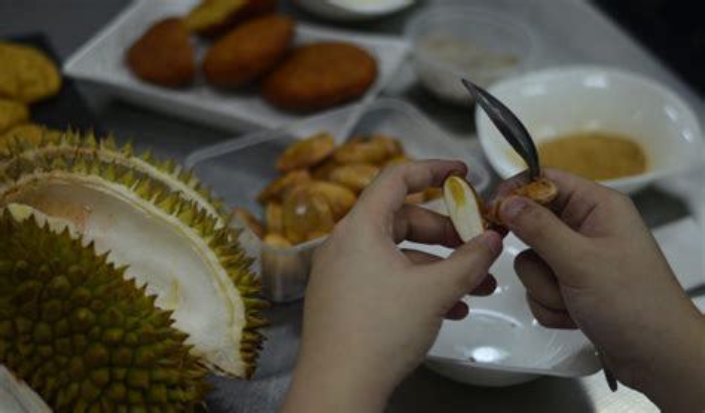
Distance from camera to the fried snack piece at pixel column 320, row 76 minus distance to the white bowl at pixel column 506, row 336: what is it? 15.2 centimetres
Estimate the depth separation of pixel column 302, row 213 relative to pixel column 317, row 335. 16.8 centimetres
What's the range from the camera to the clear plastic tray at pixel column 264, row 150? 83.9 centimetres
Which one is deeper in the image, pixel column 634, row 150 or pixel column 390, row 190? pixel column 634, row 150
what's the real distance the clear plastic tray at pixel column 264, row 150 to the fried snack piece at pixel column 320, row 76 7.7 centimetres
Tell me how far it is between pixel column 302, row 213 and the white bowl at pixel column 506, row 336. 15.3 centimetres
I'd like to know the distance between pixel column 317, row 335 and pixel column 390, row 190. 9.0 centimetres
